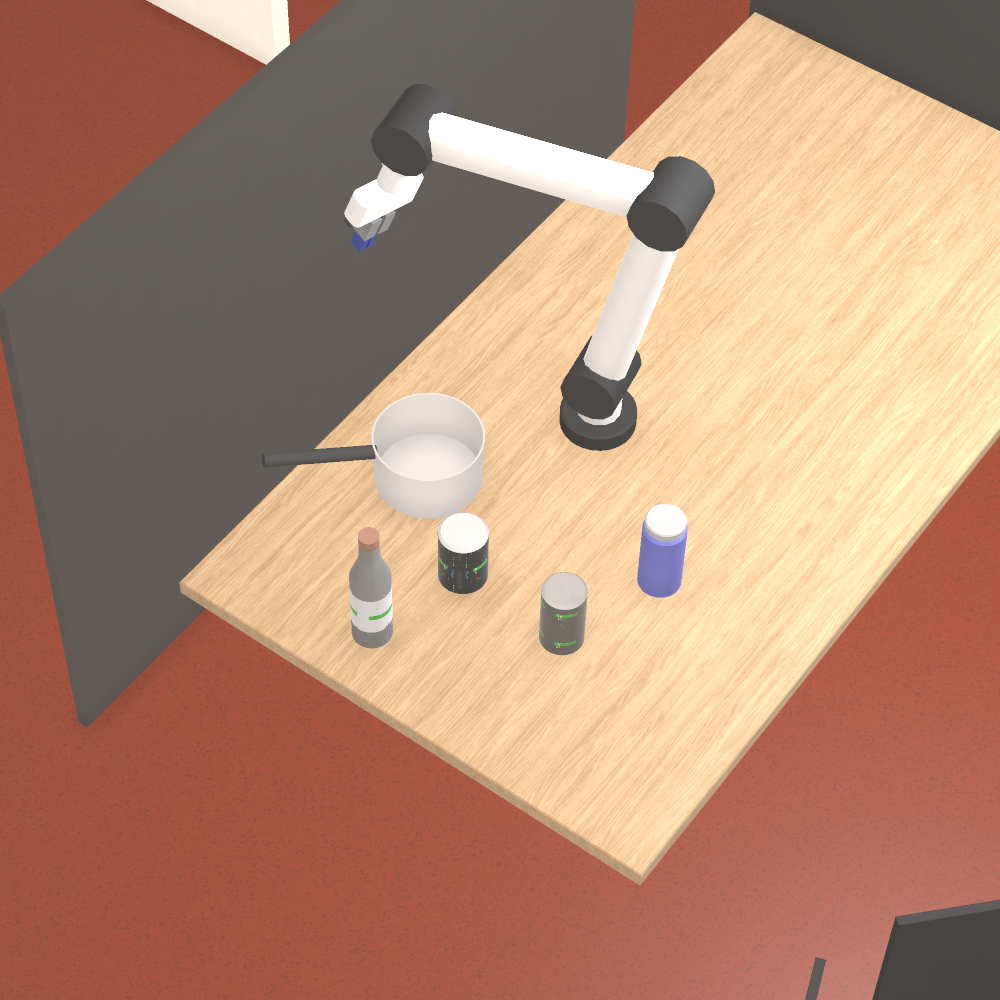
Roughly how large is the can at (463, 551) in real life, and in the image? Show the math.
Actual size ≈ 12.3 cm
Opposite edges: (463, 512), (463, 593)
Size in pixels = 593 - 512 = 81 px
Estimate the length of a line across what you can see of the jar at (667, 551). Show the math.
Actual size ≈ 6.5 cm
Opposite edges: (640, 548), (684, 553)
Size in pixels = √((684 - 640)² + (553 - 548)²) = 44 px
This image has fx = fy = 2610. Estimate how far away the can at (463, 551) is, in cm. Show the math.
Depth = focal length × actual size / size in pixels = 2610 × 12.3 / 81 = 396.3 cm
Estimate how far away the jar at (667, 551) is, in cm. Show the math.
Depth = focal length × actual size / size in pixels = 2610 × 6.5 / 44 = 385.6 cm
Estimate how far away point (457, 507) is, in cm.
392.8
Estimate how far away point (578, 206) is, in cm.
433.4
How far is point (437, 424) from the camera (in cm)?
400.6
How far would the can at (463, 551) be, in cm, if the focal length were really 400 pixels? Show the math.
Depth = focal length × actual size / size in pixels = 400 × 12.3 / 81 = 60.7 cm
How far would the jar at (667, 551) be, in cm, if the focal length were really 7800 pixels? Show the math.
Depth = focal length × actual size / size in pixels = 7800 × 6.5 / 44 = 1152.3 cm
